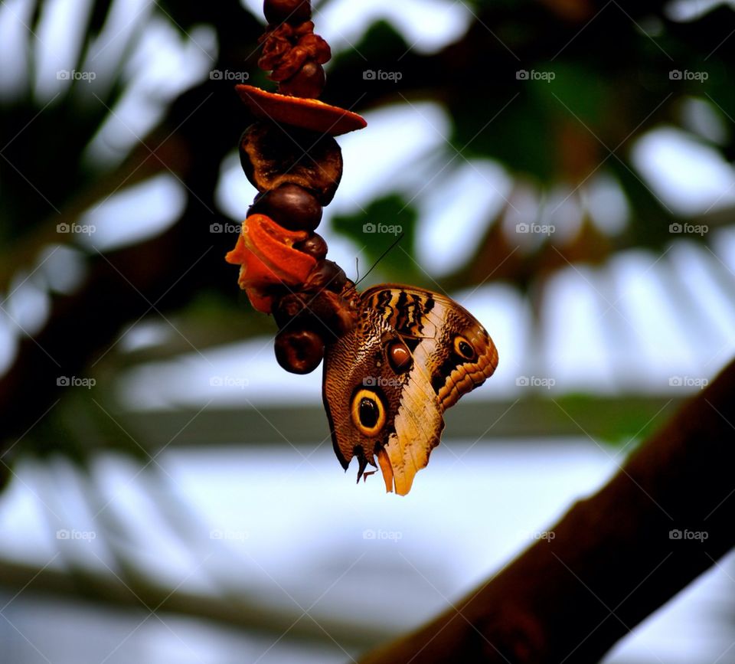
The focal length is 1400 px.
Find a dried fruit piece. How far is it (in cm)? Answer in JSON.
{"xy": [299, 111], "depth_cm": 55.6}
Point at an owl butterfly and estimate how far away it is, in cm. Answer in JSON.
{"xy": [400, 378], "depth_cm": 59.2}
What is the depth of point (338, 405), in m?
0.582
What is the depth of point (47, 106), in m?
0.780
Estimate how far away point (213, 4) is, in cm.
75.2
